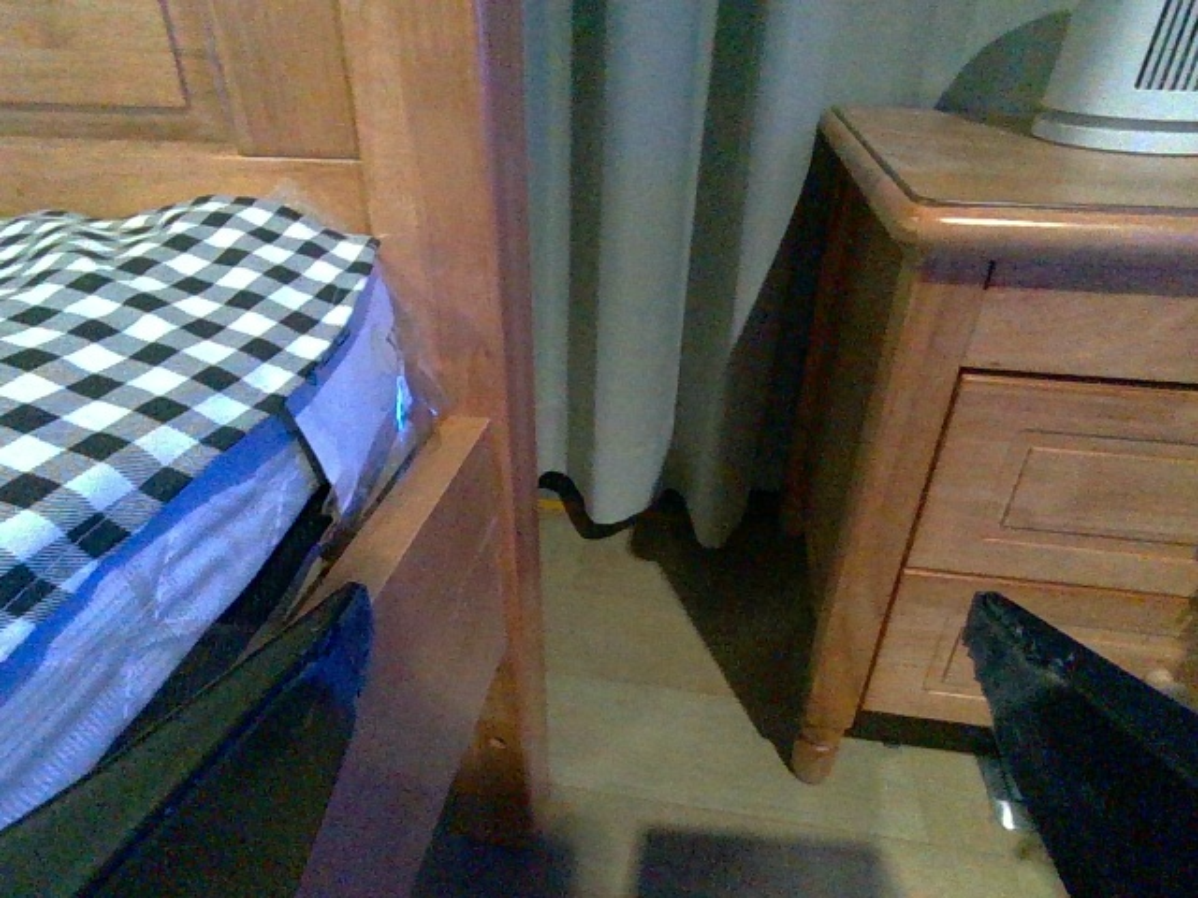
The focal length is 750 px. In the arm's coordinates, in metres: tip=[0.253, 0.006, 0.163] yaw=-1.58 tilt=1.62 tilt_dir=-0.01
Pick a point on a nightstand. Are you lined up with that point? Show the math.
Nightstand: at (918, 375)
Going straight down, the gripper lands: below the image
Offset right in the image ~ 0.172 m
Offset up in the image ~ 0.312 m
Image right, in the arm's axes = (cos(yaw), sin(yaw)) = (cos(-1.58), sin(-1.58)) = (-0.009, -1.000)
Image up, in the arm's axes = (-sin(yaw), cos(yaw)) = (1.000, -0.009)
Move = offset right * image right + offset up * image up = 0.172 * (-0.009, -1.000) + 0.312 * (1.000, -0.009) = (0.310, -0.175) m
New position = tip + move = (0.253, 0.006) + (0.310, -0.175) = (0.563, -0.169) m
Distance to move = sqrt(0.310**2 + (-0.175)**2) = 0.356 m
Lined up (within 0.02 m)? 0.356 >= 0.02, so no
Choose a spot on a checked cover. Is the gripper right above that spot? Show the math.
Checked cover: at (152, 358)
Going straight down, the gripper lands: below the image
Offset right in the image ~ -0.145 m
Offset up in the image ~ 0.137 m
Image right, in the arm's axes = (cos(yaw), sin(yaw)) = (cos(-1.58), sin(-1.58)) = (-0.009, -1.000)
Image up, in the arm's axes = (-sin(yaw), cos(yaw)) = (1.000, -0.009)
Move = offset right * image right + offset up * image up = -0.145 * (-0.009, -1.000) + 0.137 * (1.000, -0.009) = (0.138, 0.144) m
New position = tip + move = (0.253, 0.006) + (0.138, 0.144) = (0.391, 0.150) m
Distance to move = sqrt(0.138**2 + 0.144**2) = 0.199 m
Lined up (within 0.02 m)? 0.199 >= 0.02, so no
